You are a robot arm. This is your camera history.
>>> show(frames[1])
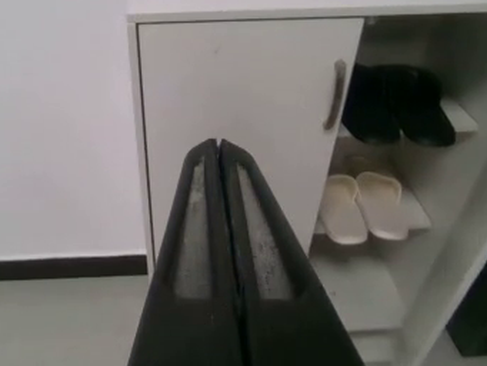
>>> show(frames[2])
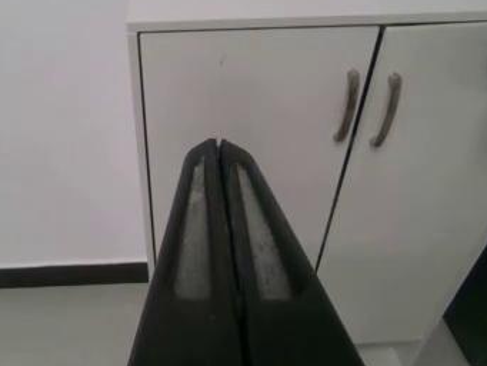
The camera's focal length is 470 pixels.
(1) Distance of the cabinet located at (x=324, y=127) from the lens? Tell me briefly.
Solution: Roughly 56.4 cm.
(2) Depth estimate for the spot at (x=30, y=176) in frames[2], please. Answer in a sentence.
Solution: It's 87.0 cm away.
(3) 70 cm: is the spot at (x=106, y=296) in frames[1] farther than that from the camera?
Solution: yes
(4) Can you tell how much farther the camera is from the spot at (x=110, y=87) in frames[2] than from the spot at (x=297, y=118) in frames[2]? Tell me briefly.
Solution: Around 23.2 cm deeper.
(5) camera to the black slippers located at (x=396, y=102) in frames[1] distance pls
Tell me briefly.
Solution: About 73.8 cm from the camera.
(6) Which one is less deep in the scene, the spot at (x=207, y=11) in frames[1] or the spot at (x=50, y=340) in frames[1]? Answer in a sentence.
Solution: The spot at (x=207, y=11) in frames[1] is closer.
